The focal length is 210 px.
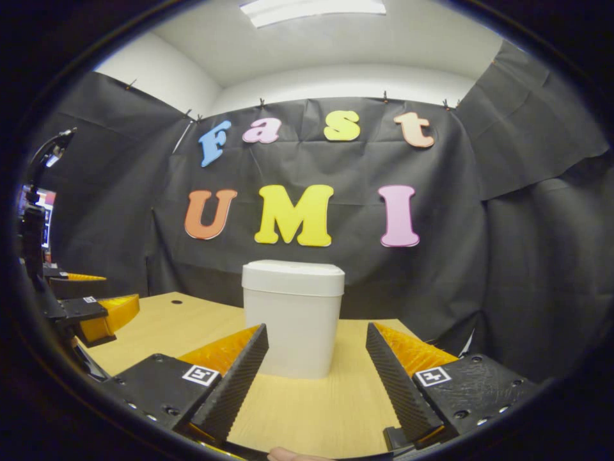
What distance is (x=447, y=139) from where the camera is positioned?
76.2 cm

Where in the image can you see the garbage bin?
(293,320)

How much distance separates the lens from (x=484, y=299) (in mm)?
598

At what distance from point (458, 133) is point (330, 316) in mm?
1167

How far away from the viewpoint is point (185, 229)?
0.990 m

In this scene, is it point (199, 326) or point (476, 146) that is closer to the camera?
point (199, 326)

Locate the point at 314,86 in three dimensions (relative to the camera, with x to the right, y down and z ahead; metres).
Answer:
(0.028, -1.231, 1.176)

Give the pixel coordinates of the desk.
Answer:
(318, 410)

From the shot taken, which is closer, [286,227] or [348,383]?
[348,383]

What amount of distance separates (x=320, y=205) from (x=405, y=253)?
0.435 metres

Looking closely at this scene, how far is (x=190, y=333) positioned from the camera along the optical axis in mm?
505

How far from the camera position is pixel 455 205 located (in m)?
0.740

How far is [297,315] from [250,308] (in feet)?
0.303

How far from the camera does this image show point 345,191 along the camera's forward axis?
88.8cm

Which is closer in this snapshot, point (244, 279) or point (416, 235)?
point (244, 279)

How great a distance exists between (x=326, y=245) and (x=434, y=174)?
0.625m

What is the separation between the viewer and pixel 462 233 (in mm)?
714

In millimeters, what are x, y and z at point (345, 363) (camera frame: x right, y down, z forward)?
(98, 409, 435)

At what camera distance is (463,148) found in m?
0.740
